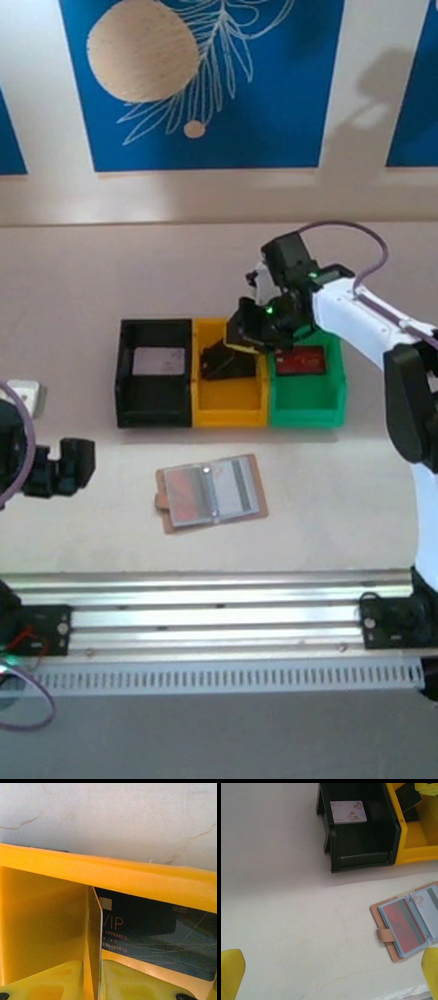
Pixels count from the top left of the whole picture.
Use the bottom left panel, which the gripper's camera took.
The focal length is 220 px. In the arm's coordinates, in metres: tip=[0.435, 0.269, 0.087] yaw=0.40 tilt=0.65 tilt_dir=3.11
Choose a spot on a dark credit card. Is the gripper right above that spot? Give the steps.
Dark credit card: at (161, 937)
Where the gripper would land: (144, 928)
Error right in the image ≈ 0.012 m
Error up in the image ≈ -0.003 m
Image right, in the arm's axes = (cos(yaw), sin(yaw)) = (cos(0.40), sin(0.40)) = (0.921, 0.389)
Image up, in the arm's axes = (-sin(yaw), cos(yaw)) = (-0.389, 0.921)
Move = error right * image right + error up * image up = 0.012 * (0.921, 0.389) + (-0.003) * (-0.389, 0.921) = (0.012, 0.002) m
New position = tip + move = (0.435, 0.269) + (0.012, 0.002) = (0.447, 0.271) m
Distance to move = sqrt(0.012^2 + 0.002^2) = 0.012 m
Lined up (within 0.02 m)? 0.012 < 0.02, so yes
